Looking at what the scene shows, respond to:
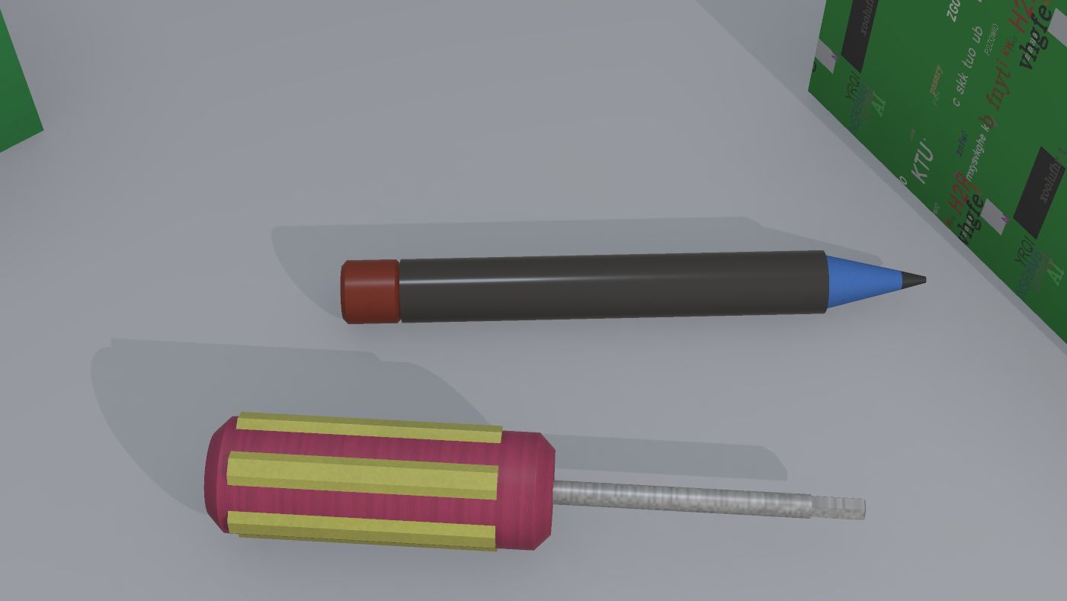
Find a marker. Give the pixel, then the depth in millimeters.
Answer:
[608,286], 337 millimeters

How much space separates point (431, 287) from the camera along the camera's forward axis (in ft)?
1.102

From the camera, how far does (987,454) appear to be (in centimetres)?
32.8

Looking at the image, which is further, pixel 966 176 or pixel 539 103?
pixel 539 103

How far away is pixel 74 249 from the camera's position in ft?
1.170

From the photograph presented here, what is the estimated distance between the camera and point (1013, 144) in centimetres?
32.7

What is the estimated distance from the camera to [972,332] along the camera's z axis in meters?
0.345

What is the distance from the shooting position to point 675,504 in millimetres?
307

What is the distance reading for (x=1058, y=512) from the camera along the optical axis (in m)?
0.321

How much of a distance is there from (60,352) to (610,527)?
0.392 feet

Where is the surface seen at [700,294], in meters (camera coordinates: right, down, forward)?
(0.034, -0.001, 0.337)

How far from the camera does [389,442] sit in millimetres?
303

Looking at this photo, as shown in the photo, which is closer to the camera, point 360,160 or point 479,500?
point 479,500

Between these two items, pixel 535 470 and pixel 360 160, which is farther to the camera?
pixel 360 160

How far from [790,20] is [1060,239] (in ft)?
0.322

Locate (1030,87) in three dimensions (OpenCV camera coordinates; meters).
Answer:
(0.095, -0.041, 0.314)

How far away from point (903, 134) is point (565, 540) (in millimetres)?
118

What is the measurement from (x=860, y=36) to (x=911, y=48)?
0.016m
